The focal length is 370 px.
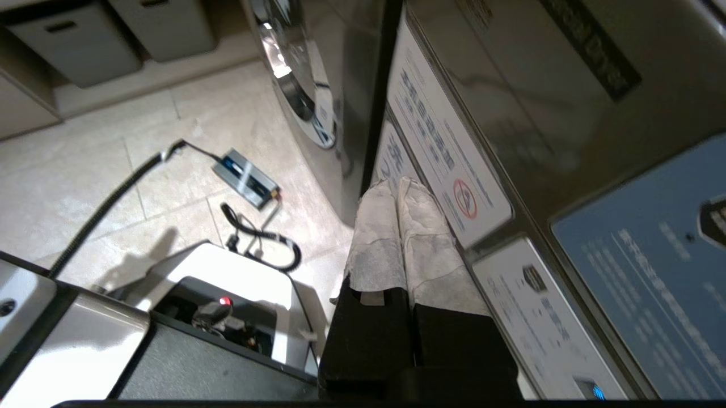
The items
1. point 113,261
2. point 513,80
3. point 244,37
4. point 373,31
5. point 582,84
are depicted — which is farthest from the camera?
point 244,37

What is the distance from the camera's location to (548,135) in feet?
0.590

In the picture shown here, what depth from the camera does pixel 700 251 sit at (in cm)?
13.1

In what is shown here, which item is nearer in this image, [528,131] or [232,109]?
[528,131]

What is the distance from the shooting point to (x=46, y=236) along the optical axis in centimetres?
118.6

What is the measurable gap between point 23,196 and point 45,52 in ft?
1.557

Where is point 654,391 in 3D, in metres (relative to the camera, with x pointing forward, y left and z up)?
(0.182, -0.146, -0.096)

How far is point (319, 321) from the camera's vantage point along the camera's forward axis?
1125 millimetres

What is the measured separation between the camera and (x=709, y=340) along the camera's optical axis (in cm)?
14.2

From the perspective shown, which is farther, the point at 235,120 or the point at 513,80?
the point at 235,120

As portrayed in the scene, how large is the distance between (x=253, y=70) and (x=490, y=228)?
1.352 metres

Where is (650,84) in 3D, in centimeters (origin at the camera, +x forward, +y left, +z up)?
(12.5, -9.8, 3.9)

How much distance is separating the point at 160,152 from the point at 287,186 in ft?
1.501

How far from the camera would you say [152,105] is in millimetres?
1355

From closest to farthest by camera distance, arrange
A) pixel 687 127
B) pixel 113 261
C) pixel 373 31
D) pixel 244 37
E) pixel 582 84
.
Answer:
1. pixel 687 127
2. pixel 582 84
3. pixel 373 31
4. pixel 113 261
5. pixel 244 37

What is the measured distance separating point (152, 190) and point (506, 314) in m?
1.264

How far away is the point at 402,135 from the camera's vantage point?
0.378m

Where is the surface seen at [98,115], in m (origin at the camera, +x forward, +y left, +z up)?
(1.332, 0.945, 0.302)

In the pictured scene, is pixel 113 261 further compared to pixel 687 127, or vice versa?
pixel 113 261

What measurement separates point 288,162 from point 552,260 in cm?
116.3

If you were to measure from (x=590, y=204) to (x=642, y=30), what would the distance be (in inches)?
3.09

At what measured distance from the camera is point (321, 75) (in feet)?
2.060

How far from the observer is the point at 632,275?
16.4 centimetres
